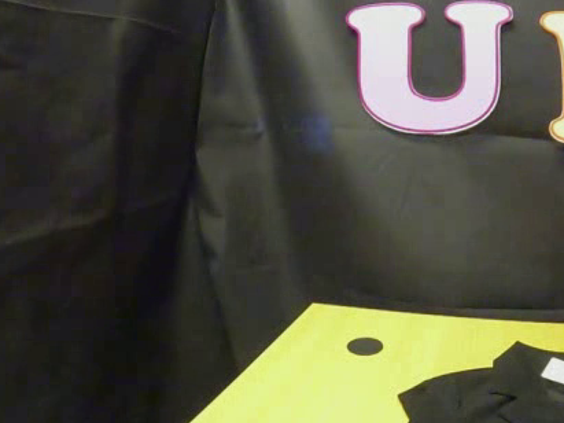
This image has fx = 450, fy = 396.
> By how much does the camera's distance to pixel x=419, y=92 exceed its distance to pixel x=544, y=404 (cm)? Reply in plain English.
Just about 37.4 cm.
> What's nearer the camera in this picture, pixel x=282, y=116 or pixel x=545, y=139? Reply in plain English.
Should be pixel x=545, y=139.
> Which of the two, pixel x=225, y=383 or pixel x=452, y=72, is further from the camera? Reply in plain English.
pixel x=225, y=383
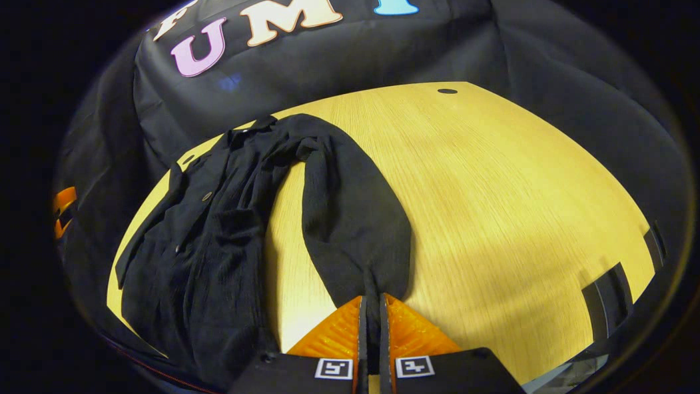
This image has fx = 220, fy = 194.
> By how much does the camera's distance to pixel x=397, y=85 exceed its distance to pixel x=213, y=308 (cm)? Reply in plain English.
Just about 57.5 cm.
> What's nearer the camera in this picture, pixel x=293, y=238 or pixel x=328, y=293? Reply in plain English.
Should be pixel x=328, y=293.
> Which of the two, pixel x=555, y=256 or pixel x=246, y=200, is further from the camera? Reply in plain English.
pixel x=246, y=200
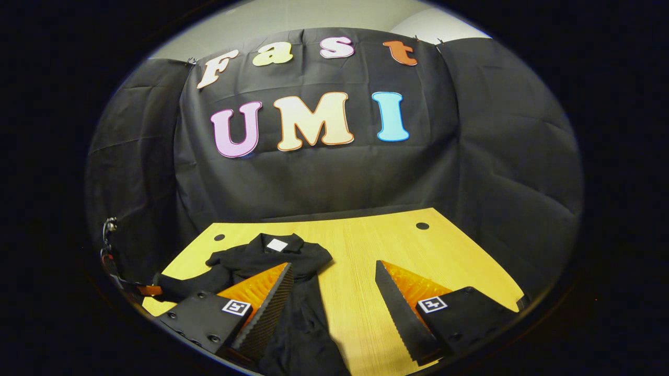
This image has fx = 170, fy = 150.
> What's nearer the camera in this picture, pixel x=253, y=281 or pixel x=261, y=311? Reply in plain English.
Should be pixel x=261, y=311.
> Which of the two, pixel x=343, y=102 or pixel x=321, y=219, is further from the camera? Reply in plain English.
pixel x=321, y=219
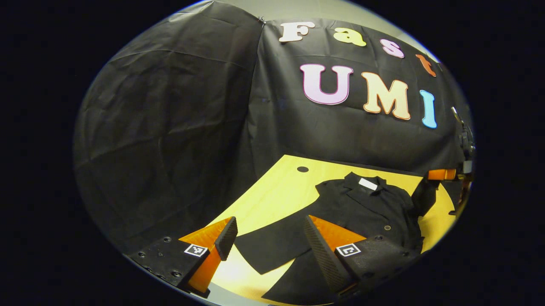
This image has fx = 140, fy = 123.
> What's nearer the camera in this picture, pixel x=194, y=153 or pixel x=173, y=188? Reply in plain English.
Should be pixel x=173, y=188.
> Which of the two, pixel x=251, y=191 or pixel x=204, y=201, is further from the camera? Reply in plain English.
pixel x=204, y=201
